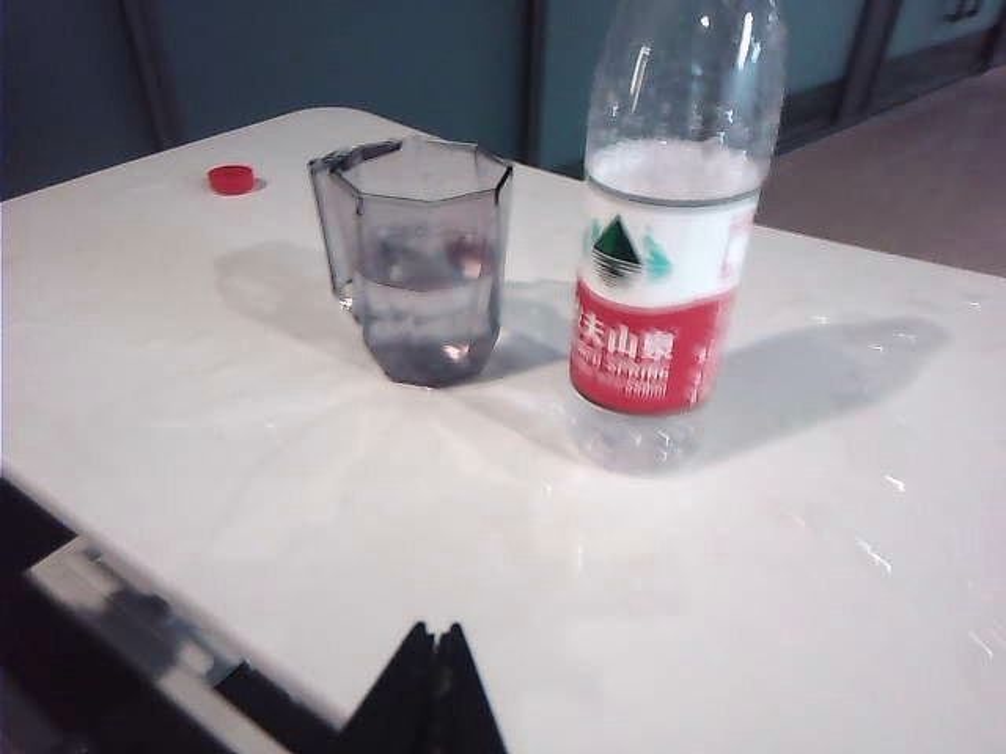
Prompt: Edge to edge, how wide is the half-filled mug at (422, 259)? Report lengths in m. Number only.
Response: 0.089

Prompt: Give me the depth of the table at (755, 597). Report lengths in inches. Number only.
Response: 10.4

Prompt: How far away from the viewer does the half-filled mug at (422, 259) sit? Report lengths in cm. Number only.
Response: 31.0

